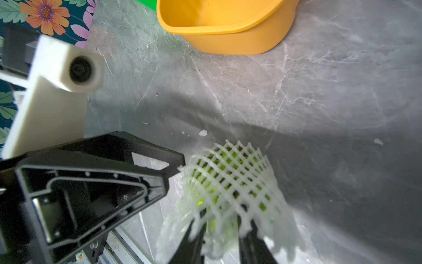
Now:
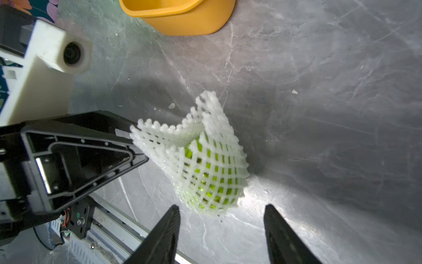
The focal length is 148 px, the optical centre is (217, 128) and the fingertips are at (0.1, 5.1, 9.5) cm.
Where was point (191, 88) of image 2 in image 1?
[228, 115]
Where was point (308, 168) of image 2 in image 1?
[401, 255]
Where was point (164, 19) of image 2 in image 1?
[206, 37]
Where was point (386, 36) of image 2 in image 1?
out of view
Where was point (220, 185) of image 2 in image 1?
out of view
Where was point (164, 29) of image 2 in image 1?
[202, 46]
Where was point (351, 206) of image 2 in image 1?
out of view
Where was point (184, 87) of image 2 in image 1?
[220, 113]
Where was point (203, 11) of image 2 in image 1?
[255, 32]
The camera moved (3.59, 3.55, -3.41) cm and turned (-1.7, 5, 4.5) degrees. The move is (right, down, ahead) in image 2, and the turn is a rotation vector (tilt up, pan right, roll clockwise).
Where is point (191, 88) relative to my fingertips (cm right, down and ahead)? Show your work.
In image 1: (228, 115)
Lens distortion: small
Without the rotation = (228, 115) rotated by (1.7, -5, -4.5) degrees = (214, 110)
Shift in x = 214 - 191 = 23 px
Pixels from centre = 214 - 217 = -3 px
Depth = (focal length * move right - pixels from centre * move ahead) / shift = (148 * 3.59 - (-3) * (-3.41)) / 23 = (531.32 - 10.23) / 23 = 521.09 / 23 = 22.7 cm
Right of the camera ≈ -4.0 cm
Down from the camera ≈ -5.7 cm
From the fingertips = (right, down, depth) - fingertips = (-4.0, -5.7, 22.7) - (0.1, 5.1, 9.5) = (-4.1, -10.8, 13.2) cm
Would closing now pinch that exact spot? no
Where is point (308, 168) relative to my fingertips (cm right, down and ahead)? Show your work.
In image 1: (401, 255)
Lens distortion: small
Without the rotation = (401, 255) rotated by (1.7, -5, -4.5) degrees = (376, 224)
Shift in x = 376 - 308 = 68 px
Pixels from centre = 376 - 217 = 159 px
Depth = (focal length * move right - pixels from centre * move ahead) / shift = (148 * 3.59 - 159 * (-3.41)) / 68 = (531.32 - (-542.19)) / 68 = 1073.51 / 68 = 15.8 cm
Right of the camera ≈ 9.8 cm
Down from the camera ≈ 4.0 cm
From the fingertips = (right, down, depth) - fingertips = (9.8, 4.0, 15.8) - (0.1, 5.1, 9.5) = (9.7, -1.1, 6.3) cm
Would closing now pinch that exact spot? no
